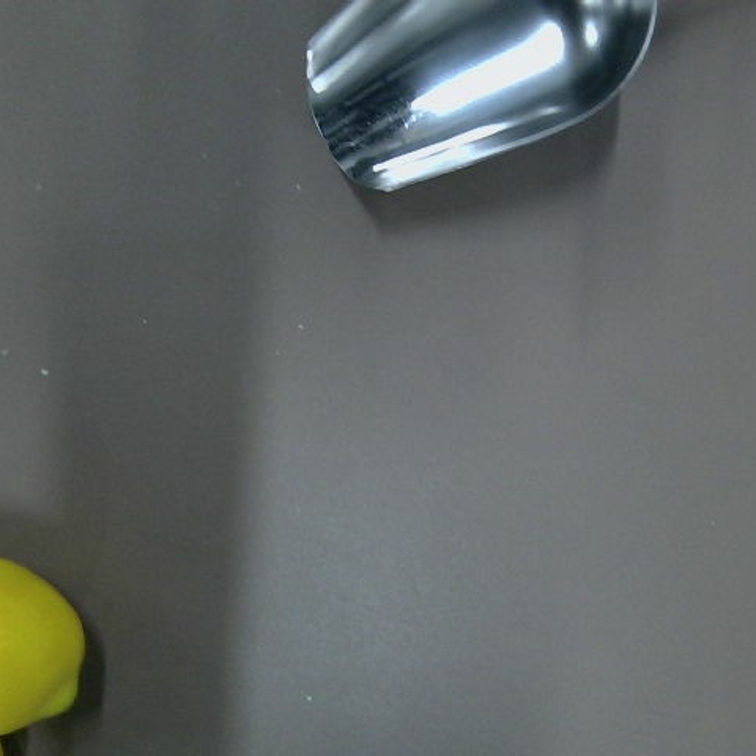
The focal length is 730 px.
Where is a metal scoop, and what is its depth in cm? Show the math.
Position in the image: (424, 87)
Opposite edges: (309, 95), (613, 95)
Apparent span = 613 - 309 = 304 px
Real span: about 13.1 cm
Distance from the camera = focal length * real span / apparent span = 730 * 13.1 / 304 = 31.5 cm
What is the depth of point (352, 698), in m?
0.358
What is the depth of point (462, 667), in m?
0.358
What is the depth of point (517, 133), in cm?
31.7
